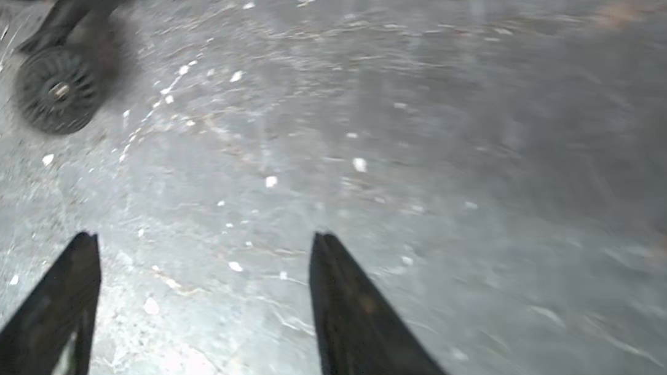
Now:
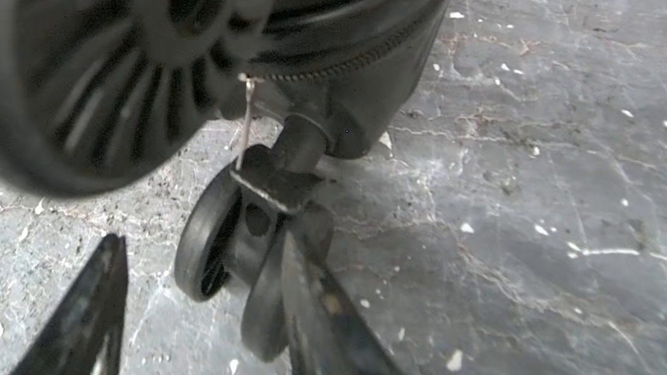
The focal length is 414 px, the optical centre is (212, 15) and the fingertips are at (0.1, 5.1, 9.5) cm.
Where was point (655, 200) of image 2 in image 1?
out of view
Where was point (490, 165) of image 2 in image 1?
out of view
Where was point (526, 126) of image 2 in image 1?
out of view
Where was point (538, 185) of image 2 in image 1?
out of view
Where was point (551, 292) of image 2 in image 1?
[287, 28]
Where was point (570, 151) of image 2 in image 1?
out of view
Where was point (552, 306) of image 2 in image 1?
[287, 35]
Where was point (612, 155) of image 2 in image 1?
out of view
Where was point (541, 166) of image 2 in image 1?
out of view
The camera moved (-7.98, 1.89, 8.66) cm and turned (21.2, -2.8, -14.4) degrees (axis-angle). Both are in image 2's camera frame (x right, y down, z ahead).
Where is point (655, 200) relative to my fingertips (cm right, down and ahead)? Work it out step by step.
Same point in image 1: out of view, so can't triangulate
Depth by eye: about 16.3 cm
Right of the camera: about 17.5 cm
Down from the camera: about 6.8 cm
From the fingertips = (right, down, depth) - fingertips = (17.5, 6.8, 16.3) - (0.1, 5.1, 9.5) = (17.4, 1.7, 6.8) cm
Would closing now pinch that exact spot? no
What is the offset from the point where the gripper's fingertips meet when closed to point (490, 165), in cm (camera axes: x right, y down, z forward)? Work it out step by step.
Same point in image 1: out of view, so can't triangulate
Depth by eye: about 18.4 cm
Right of the camera: about 12.4 cm
Down from the camera: about 6.3 cm
From the fingertips = (right, down, depth) - fingertips = (12.4, 6.3, 18.4) - (0.1, 5.1, 9.5) = (12.3, 1.2, 8.9) cm
Would closing now pinch that exact spot? no
